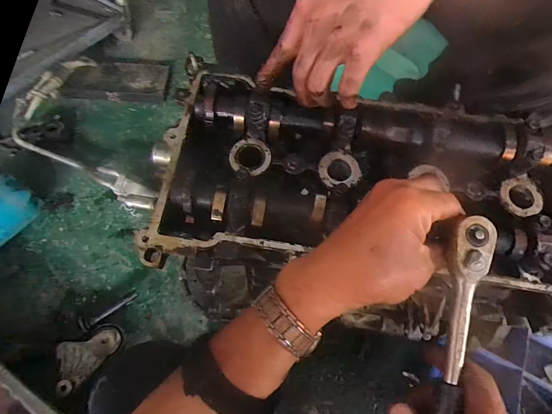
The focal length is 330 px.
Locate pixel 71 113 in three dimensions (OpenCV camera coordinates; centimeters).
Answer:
(-61.4, -28.2, 98.7)

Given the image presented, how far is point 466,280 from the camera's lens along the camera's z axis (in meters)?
0.22

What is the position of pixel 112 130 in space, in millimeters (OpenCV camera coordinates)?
(-512, -241, 1029)

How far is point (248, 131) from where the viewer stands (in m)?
0.33

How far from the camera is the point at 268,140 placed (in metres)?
0.33

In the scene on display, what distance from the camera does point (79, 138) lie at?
0.98m

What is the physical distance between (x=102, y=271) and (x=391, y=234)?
2.631 ft

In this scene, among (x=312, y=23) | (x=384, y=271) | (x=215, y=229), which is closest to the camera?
(x=384, y=271)

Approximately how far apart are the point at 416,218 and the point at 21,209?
2.838 feet

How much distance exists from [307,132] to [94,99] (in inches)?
38.44

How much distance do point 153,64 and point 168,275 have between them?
2.532 feet

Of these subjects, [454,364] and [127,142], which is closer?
[454,364]

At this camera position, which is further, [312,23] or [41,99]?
[41,99]

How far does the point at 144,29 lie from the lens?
115.5 centimetres

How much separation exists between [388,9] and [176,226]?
0.786ft

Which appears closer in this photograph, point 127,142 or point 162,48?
point 127,142

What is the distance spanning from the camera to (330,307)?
8.49 inches

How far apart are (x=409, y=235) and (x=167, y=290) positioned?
2.241 ft

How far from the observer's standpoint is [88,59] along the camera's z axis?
1.03 metres

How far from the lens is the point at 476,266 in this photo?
22.3 centimetres

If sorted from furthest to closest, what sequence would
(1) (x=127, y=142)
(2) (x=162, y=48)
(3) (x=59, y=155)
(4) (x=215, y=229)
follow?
1. (2) (x=162, y=48)
2. (1) (x=127, y=142)
3. (3) (x=59, y=155)
4. (4) (x=215, y=229)

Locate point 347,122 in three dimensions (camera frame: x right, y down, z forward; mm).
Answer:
(68, -80, 310)

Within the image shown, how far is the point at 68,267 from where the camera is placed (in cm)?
76.5
